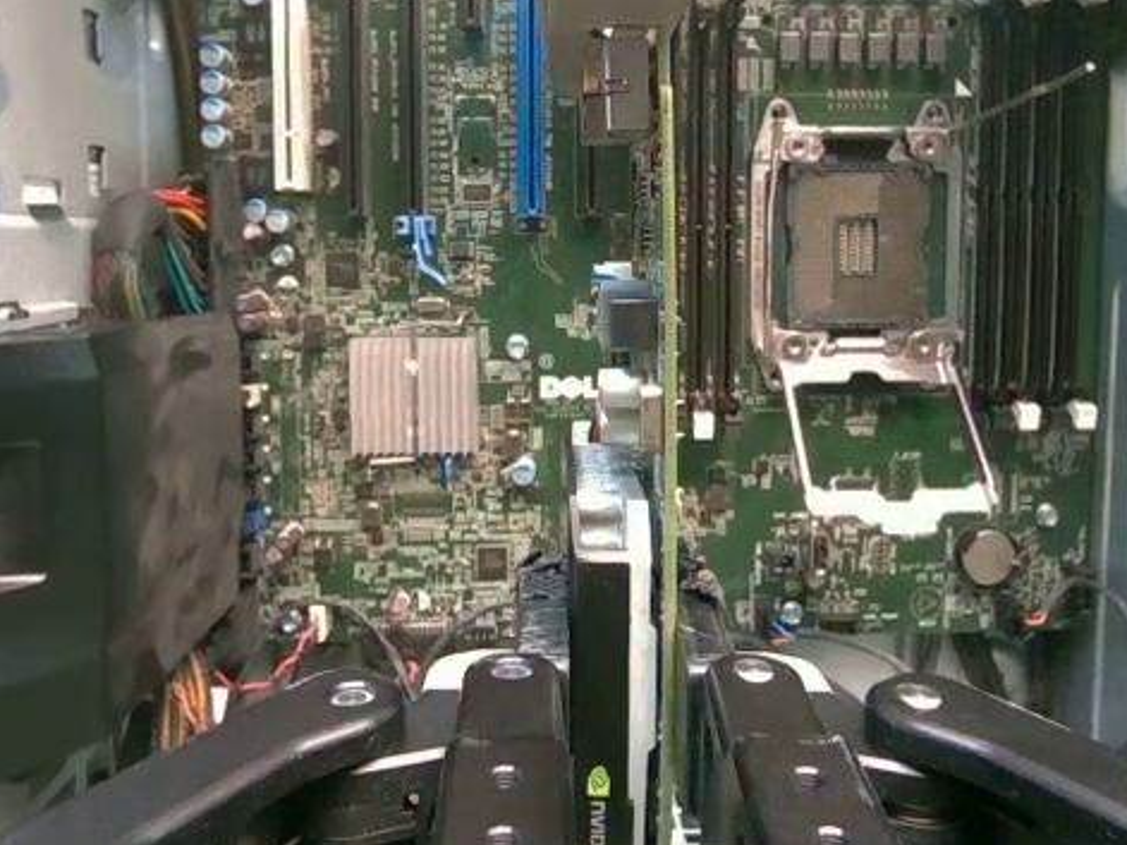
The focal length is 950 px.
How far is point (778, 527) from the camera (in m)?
0.343
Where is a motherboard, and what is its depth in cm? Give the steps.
Pixel: (446, 298)
Edge pixels: (241, 220), (1098, 209)
Apparent size = sqrt((1098 - 241)**2 + (220 - 209)**2) = 857 px
Actual size ~ 30.4 cm
Depth = focal length * actual size / apparent size = 950 * 30.4 / 857 = 33.7 cm
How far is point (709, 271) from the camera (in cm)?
33.3
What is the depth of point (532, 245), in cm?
33.4
